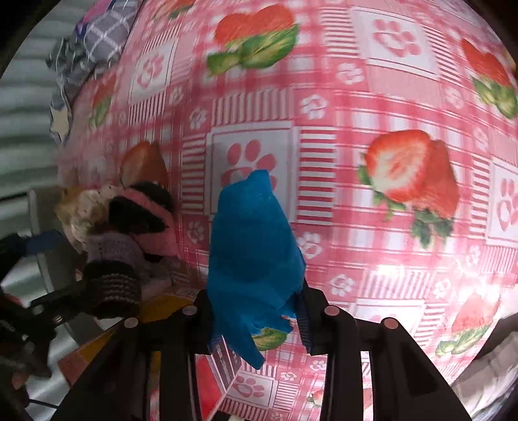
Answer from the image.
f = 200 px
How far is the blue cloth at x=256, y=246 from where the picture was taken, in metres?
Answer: 0.086 m
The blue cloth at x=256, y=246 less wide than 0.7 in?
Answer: No
